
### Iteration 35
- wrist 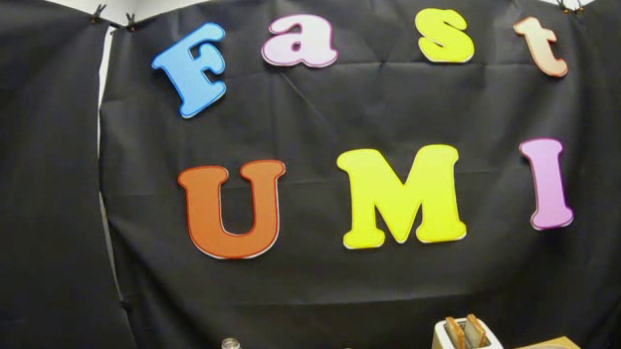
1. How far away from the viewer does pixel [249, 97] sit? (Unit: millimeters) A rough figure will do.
Pixel [249, 97] sits about 897 mm away.
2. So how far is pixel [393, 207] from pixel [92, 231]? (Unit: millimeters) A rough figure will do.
approx 893 mm

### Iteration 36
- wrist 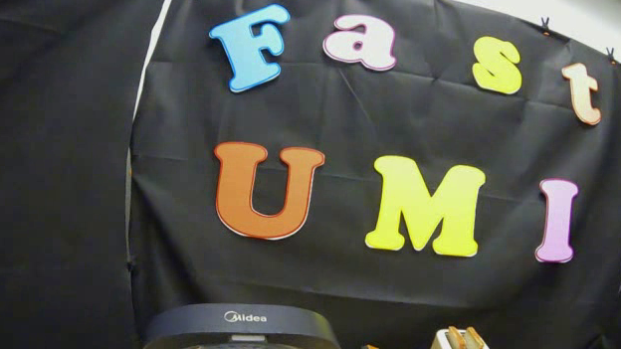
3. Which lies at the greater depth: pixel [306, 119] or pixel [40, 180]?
Pixel [306, 119] is the farther one.
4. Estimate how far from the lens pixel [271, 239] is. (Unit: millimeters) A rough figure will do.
Roughly 867 mm.

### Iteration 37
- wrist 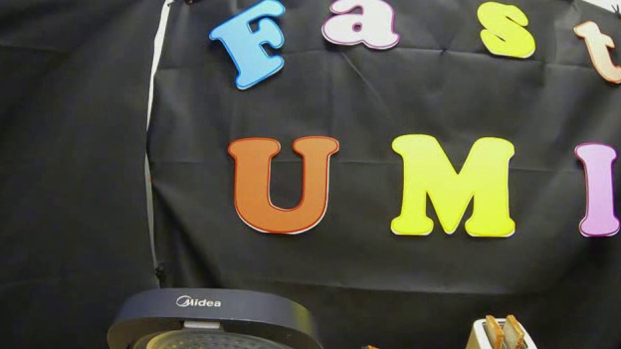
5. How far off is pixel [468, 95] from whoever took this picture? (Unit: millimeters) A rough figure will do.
The camera is 771 mm from pixel [468, 95].
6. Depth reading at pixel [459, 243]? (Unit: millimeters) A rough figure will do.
That's 732 mm.

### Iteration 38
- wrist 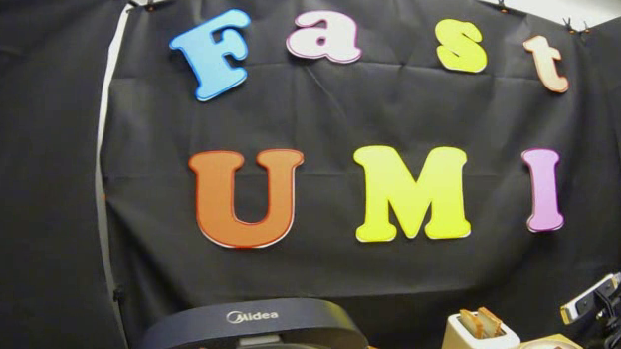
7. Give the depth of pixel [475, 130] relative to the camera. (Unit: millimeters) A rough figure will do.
That's 851 mm.
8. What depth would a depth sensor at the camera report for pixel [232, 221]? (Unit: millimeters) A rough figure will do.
Approximately 826 mm.

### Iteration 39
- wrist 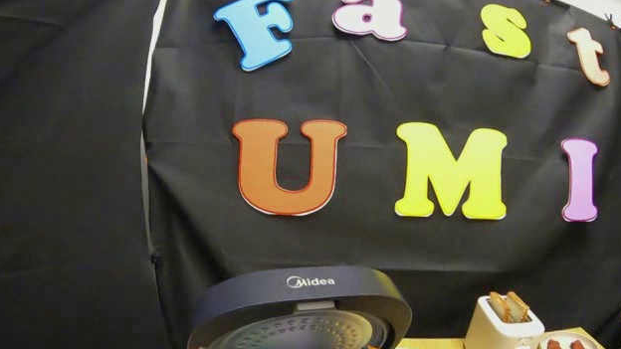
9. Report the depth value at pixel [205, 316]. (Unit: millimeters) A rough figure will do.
Around 212 mm.

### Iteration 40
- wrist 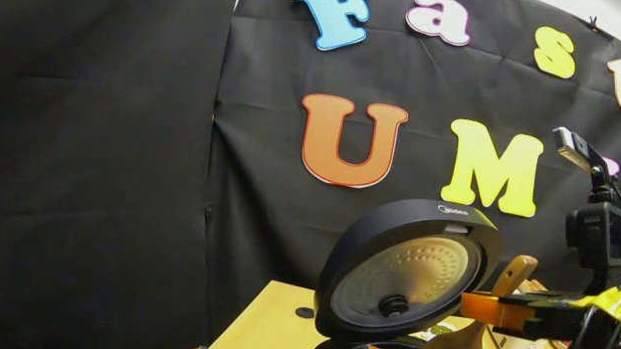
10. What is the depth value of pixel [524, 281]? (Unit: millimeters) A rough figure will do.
Around 633 mm.
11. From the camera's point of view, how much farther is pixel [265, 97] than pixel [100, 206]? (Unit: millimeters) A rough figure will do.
My estimate is 328 mm.
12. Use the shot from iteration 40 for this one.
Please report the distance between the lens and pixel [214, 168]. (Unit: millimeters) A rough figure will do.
974 mm or so.
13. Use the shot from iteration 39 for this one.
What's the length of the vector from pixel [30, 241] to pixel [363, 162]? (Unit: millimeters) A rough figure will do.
That's roughly 900 mm.
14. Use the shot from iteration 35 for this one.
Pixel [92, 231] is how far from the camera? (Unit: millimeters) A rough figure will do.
The depth is 790 mm.
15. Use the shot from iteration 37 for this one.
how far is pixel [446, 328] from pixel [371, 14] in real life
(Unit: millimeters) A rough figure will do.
My estimate is 1039 mm.
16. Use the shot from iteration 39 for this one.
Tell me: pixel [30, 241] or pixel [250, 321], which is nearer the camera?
It looks like pixel [250, 321] is nearer.
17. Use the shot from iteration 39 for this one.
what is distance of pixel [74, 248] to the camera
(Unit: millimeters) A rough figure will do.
633 mm from the camera.
